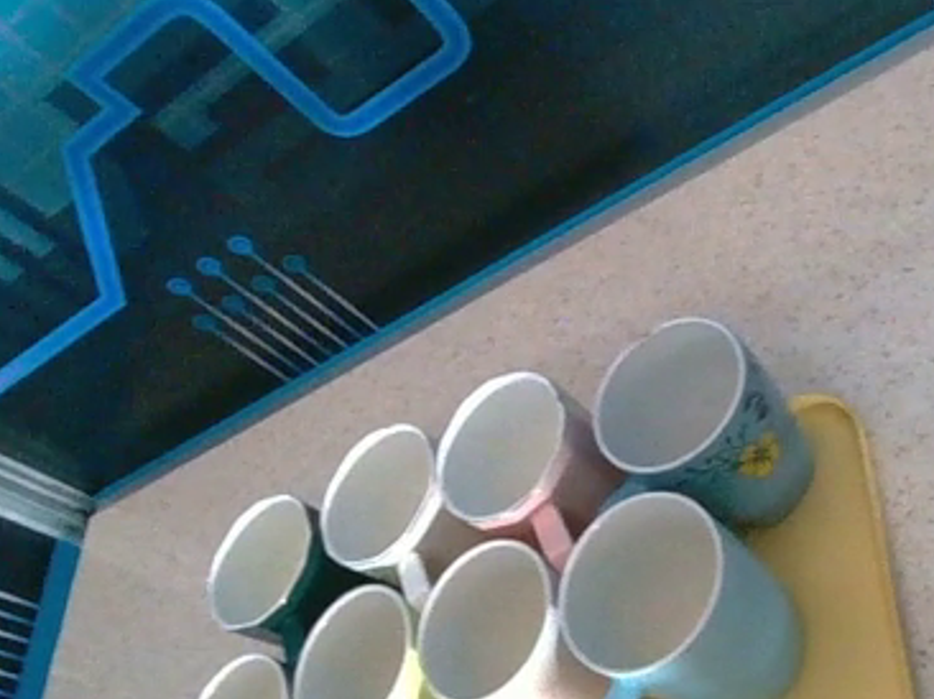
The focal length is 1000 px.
### If the flowered teal mug near 695,419 started tipping sideways toward the white mug near 496,659, which side of the flowered teal mug near 695,419, right or left as the camera sees it, would need a brace?
left

### In the camera image, is it false that the light blue mug near 672,608 isn't on the white mug near 496,659's left?
no

### Say someone nudges the light blue mug near 672,608 straight away from the middle of the picture. Would it slide right or left?
right

### Scanning the photo from top to bottom, do you reach the white mug near 496,659 after the flowered teal mug near 695,419?
yes

